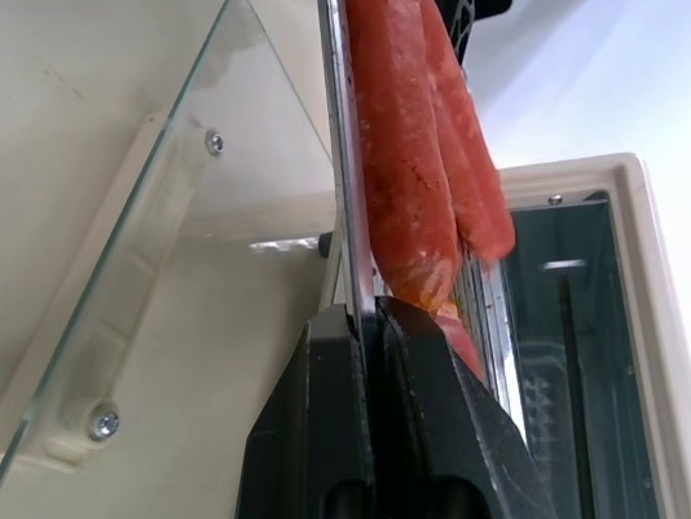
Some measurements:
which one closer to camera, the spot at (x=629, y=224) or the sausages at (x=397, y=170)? The sausages at (x=397, y=170).
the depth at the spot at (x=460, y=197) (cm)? 14.3 cm.
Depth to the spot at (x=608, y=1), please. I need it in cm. 60.1 cm.
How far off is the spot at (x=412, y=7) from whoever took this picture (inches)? 4.3 in.
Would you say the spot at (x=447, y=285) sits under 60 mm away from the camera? No.
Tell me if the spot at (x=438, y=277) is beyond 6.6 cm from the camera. Yes.
